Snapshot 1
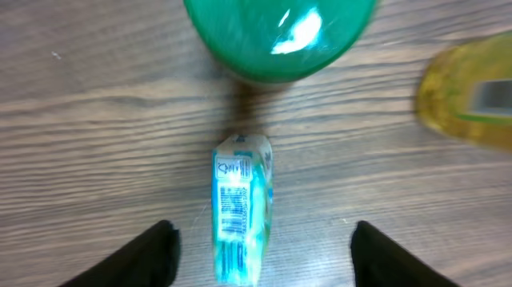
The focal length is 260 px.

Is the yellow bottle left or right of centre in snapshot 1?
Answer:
right
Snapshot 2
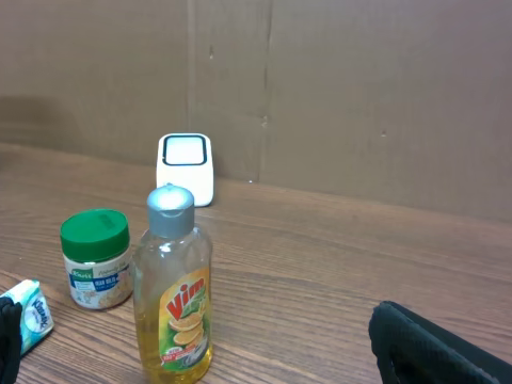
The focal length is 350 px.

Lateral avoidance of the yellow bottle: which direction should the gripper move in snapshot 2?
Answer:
right
